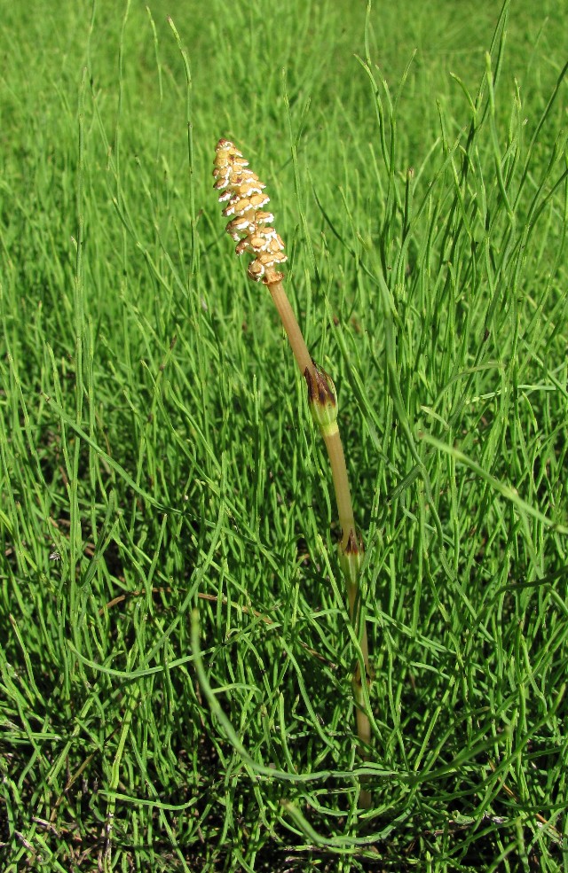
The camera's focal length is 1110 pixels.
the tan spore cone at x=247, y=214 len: 3.2 centimeters
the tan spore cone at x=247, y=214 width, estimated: 1.0 centimeters
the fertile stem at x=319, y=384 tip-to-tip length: 14.8 centimeters
